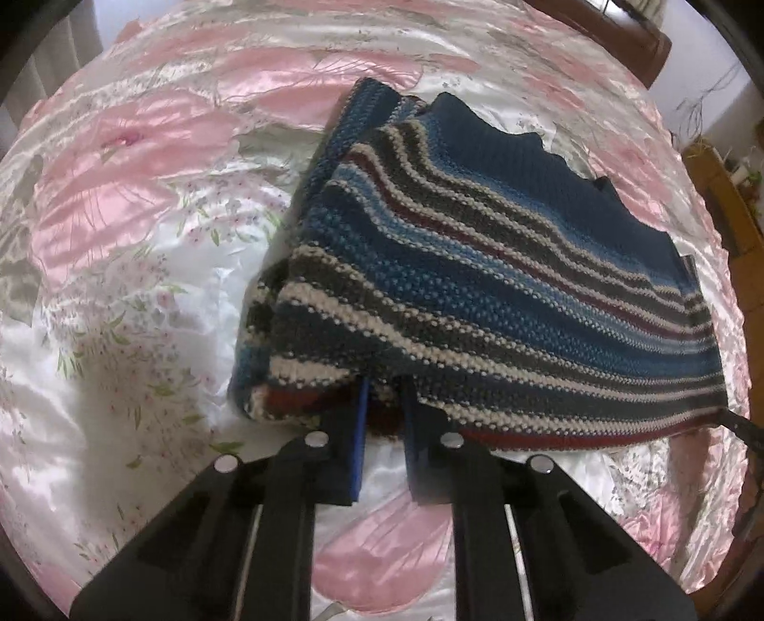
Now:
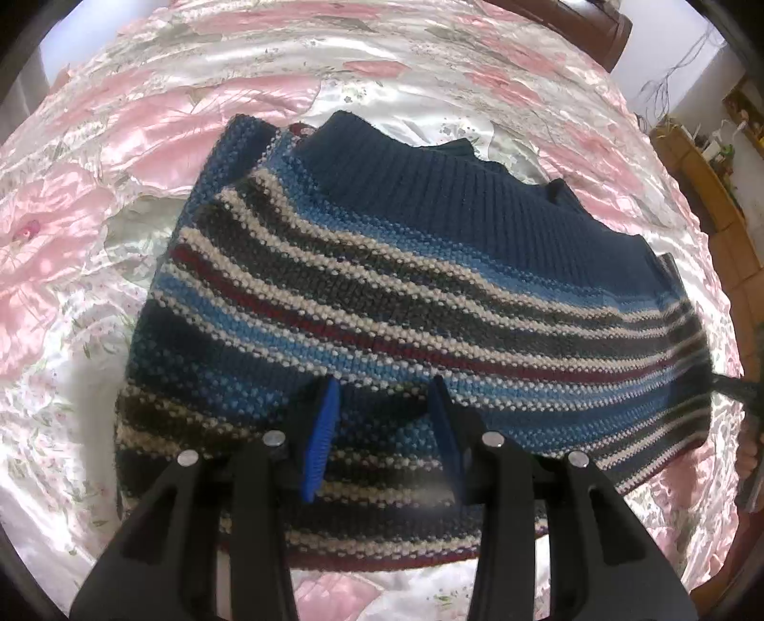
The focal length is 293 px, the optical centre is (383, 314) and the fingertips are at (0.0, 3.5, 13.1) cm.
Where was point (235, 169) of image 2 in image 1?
[372, 117]
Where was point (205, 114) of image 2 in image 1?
[326, 72]
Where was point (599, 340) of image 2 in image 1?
[637, 295]
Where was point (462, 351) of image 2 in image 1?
[551, 274]
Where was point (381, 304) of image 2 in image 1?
[497, 230]
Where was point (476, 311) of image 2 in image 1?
[557, 251]
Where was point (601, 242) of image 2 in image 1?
[636, 230]
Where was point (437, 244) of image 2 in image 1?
[528, 201]
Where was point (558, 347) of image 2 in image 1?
[610, 291]
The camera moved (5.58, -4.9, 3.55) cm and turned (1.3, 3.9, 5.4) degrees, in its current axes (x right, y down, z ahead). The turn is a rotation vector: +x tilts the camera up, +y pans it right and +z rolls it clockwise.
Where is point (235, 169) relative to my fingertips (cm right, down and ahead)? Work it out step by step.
Same point in image 1: (372, 117)
Lens distortion: too large to triangulate
Depth by eye ≈ 14.4 cm
Right of the camera ≈ -8.9 cm
Down from the camera ≈ -8.7 cm
Offset = (right, down, depth) - fingertips = (-8.9, -8.7, 14.4) - (0.0, 3.5, 13.1) = (-8.9, -12.2, 1.3) cm
Between the fingers? no
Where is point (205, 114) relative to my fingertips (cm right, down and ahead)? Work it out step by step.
Same point in image 1: (326, 72)
Lens distortion: too large to triangulate
Depth by eye ≈ 15.8 cm
Right of the camera ≈ -14.0 cm
Down from the camera ≈ -15.7 cm
Offset = (right, down, depth) - fingertips = (-14.0, -15.7, 15.8) - (0.0, 3.5, 13.1) = (-14.0, -19.2, 2.7) cm
Between the fingers? no
